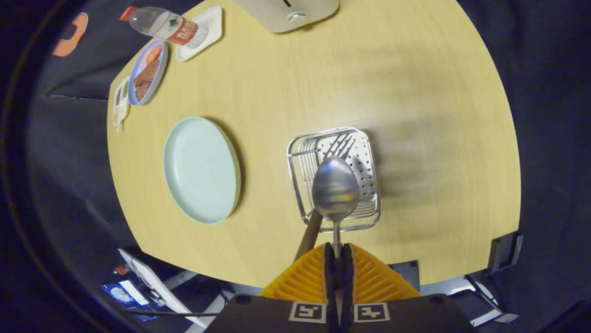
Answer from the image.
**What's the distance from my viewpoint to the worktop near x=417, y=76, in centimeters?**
Maybe 22.4 centimeters.

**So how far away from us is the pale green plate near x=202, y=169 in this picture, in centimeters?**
Depth: 36.7 centimeters.

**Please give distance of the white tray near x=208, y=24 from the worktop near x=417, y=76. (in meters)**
Around 0.451 meters, point to point.

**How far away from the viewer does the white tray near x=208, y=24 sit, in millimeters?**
Around 341 millimeters.

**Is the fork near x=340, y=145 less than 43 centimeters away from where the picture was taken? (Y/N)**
Y

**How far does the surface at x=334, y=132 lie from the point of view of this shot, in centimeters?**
The surface at x=334, y=132 sits about 27.5 centimeters away.

